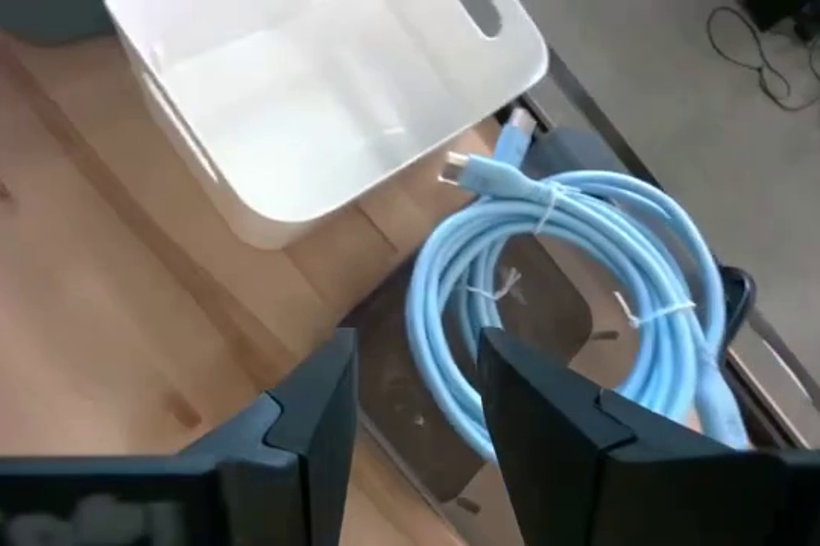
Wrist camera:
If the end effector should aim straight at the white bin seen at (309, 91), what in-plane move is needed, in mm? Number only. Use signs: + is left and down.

[57, -53]

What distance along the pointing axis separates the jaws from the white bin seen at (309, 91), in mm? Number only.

233

